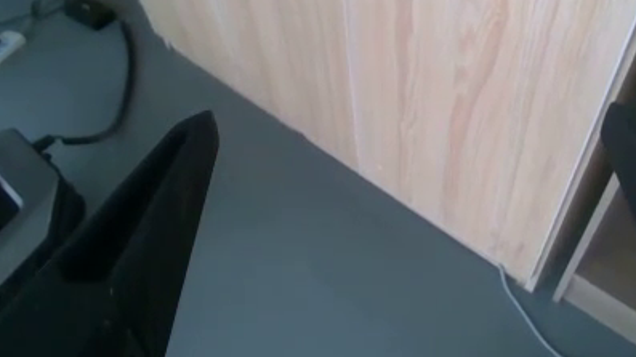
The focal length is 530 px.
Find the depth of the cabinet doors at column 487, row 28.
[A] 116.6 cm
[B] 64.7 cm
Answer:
[B]
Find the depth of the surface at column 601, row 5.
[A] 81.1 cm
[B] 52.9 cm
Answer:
[B]
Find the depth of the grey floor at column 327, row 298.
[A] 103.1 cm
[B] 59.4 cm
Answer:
[A]
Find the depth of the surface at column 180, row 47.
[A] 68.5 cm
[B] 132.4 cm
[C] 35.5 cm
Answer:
[B]
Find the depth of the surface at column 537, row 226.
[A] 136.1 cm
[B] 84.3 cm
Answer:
[B]
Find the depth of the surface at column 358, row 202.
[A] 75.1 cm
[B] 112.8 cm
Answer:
[B]
